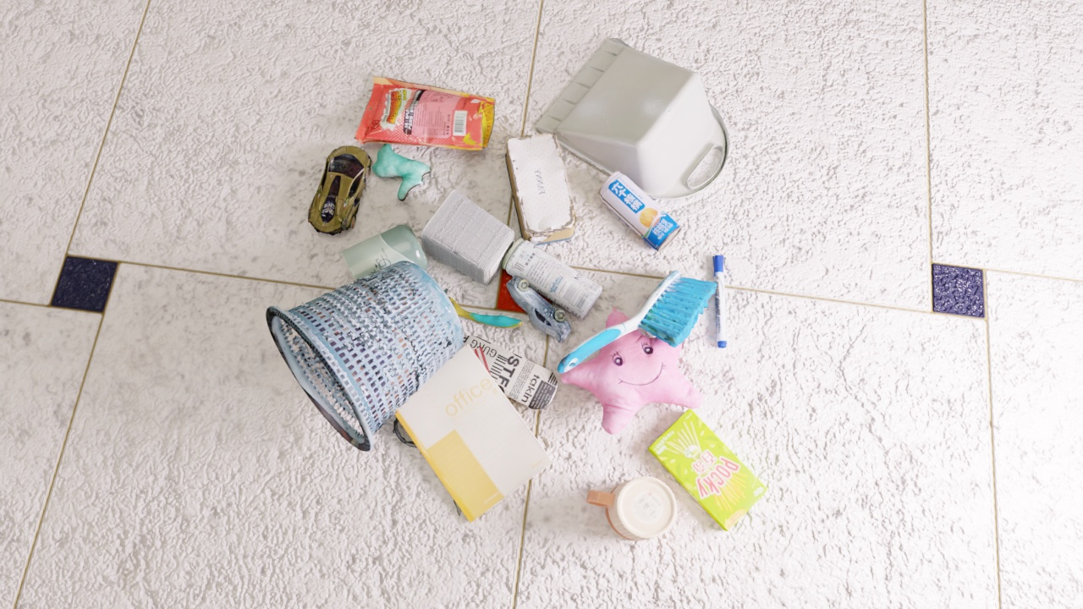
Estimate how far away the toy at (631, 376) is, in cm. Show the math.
Edges: (583, 388), (680, 347)
Actual size ≈ 15.2 cm
Size in the image = √((680 − 583)² + (388 − 347)²) = 105 px
Focal length ≈ 780 px
Depth = focal length × actual size / size in the image = 780 × 15.2 / 105 = 112.9 cm
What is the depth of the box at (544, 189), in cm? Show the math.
Edges: (531, 136), (552, 242)
Actual size ≈ 16.8 cm
Size in the image = √((552 − 531)² + (242 − 136)²) = 108 px
Depth = focal length × actual size / size in the image = 780 × 16.8 / 108 = 121.3 cm
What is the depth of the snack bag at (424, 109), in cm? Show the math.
Edges: (365, 109), (491, 131)
Actual size ≈ 20.4 cm
Size in the image = √((491 − 365)² + (131 − 109)²) = 128 px
Depth = focal length × actual size / size in the image = 780 × 20.4 / 128 = 124.3 cm
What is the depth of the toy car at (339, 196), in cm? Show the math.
Edges: (353, 145), (327, 234)
Actual size ≈ 14.3 cm
Size in the image = √((353 − 327)² + (234 − 145)²) = 93 px
Depth = focal length × actual size / size in the image = 780 × 14.3 / 93 = 119.9 cm
